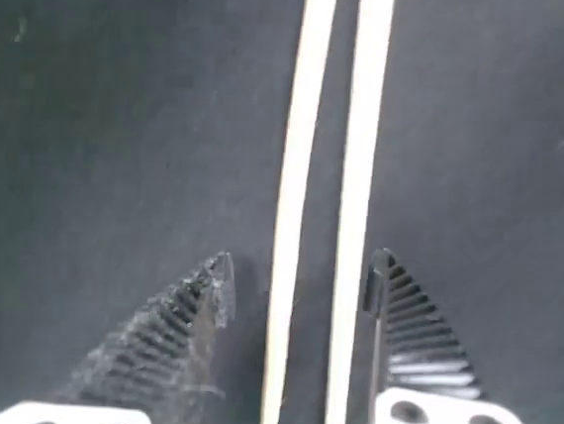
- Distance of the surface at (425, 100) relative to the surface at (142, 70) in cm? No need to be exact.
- 9 centimetres
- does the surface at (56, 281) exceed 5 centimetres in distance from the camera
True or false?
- true
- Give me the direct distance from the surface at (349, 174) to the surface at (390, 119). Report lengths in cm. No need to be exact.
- 2 centimetres
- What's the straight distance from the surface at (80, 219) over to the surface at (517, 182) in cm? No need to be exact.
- 14 centimetres
